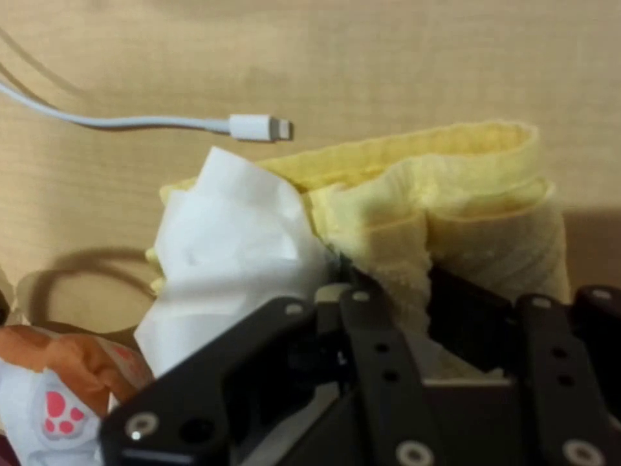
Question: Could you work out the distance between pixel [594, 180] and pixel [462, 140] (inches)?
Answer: 1.7 inches

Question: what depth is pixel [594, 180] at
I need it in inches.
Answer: 6.0 inches

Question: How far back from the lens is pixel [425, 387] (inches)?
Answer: 3.8 inches

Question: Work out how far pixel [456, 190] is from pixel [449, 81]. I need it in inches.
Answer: 1.3 inches

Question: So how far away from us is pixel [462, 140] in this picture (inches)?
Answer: 5.9 inches

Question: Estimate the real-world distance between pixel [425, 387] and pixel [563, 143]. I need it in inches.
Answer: 3.9 inches

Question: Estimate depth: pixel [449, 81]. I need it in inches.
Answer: 5.9 inches

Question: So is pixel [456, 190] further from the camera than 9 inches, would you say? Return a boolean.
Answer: False

